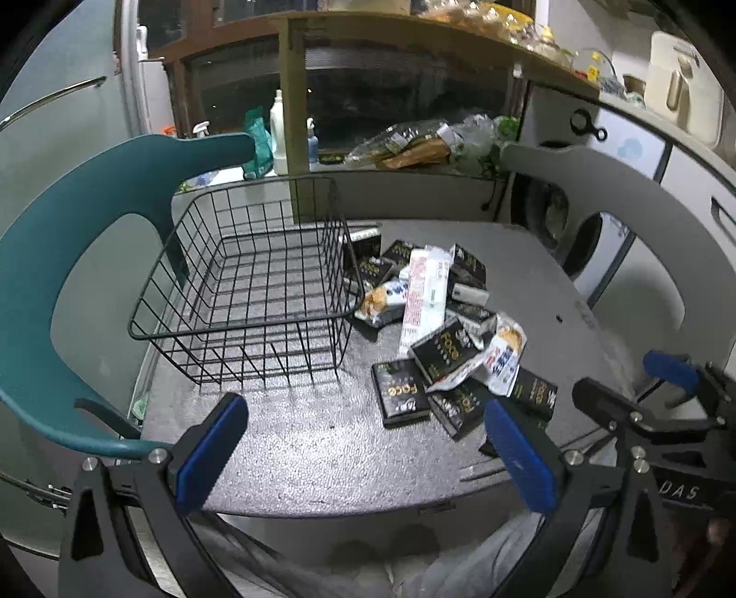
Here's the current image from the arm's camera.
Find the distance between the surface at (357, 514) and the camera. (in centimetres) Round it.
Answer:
approximately 20 centimetres
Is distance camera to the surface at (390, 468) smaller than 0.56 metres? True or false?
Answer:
true
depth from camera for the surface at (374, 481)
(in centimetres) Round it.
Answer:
approximately 23 centimetres
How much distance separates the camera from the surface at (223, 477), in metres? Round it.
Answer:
approximately 0.21 metres
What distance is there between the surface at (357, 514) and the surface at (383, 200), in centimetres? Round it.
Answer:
approximately 100 centimetres
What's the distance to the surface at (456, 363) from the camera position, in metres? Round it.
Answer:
approximately 0.28 metres
